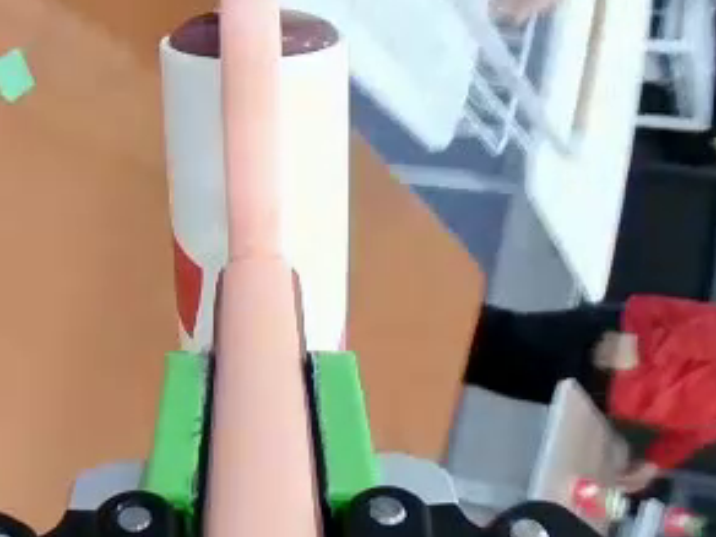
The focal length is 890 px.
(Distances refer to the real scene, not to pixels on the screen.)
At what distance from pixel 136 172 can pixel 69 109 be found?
73 mm

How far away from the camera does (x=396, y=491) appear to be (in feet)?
0.356

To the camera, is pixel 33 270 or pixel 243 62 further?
pixel 33 270

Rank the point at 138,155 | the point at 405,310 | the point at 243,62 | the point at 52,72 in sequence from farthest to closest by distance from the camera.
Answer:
1. the point at 405,310
2. the point at 138,155
3. the point at 52,72
4. the point at 243,62

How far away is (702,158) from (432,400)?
4778 mm

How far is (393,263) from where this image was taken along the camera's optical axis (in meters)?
0.923

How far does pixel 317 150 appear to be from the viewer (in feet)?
0.581

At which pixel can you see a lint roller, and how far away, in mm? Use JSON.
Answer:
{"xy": [253, 143], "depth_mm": 152}

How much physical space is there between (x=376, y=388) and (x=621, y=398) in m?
1.543

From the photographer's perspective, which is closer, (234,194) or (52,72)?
(234,194)

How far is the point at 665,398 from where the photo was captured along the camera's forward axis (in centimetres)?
222.4

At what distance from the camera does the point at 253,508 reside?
4.29 inches

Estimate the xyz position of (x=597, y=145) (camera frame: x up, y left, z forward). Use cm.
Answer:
(20.4, -41.7, 149.8)

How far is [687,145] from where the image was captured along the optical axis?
537.6 centimetres

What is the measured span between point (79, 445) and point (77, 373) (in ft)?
0.161

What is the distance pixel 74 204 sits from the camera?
0.510 m

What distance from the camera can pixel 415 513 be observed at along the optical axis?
10.4 centimetres

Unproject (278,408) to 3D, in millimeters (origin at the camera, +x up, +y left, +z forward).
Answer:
(-20, 11, 125)
